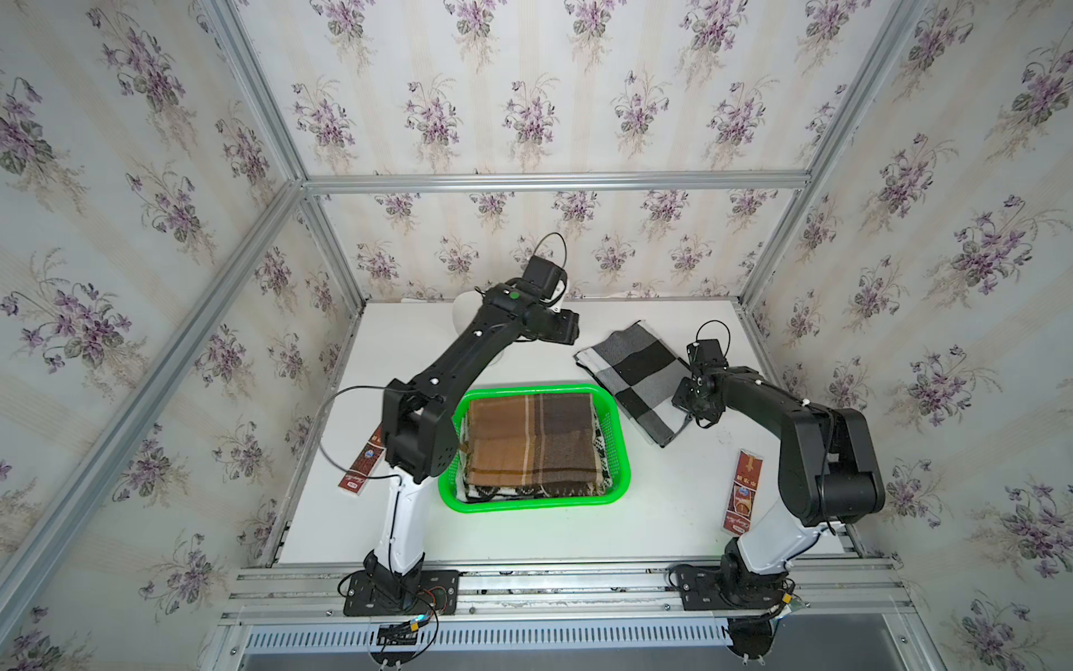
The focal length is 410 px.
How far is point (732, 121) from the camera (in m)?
0.898
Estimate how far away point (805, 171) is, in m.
0.969
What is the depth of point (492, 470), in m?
0.787
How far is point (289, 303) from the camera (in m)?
0.951
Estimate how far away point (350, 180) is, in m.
0.965
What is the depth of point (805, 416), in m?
0.504
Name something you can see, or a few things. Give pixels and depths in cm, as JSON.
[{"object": "brown plaid fringed scarf", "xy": [550, 443], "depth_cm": 84.1}, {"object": "small circuit board with wires", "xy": [399, 633], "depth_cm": 72.3}, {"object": "aluminium enclosure frame bars", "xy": [311, 185], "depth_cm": 95.5}, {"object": "aluminium front rail frame", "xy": [625, 606], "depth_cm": 73.7}]
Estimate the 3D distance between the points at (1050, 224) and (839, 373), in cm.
43.9
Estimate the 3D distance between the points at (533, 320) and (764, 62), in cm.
71.4
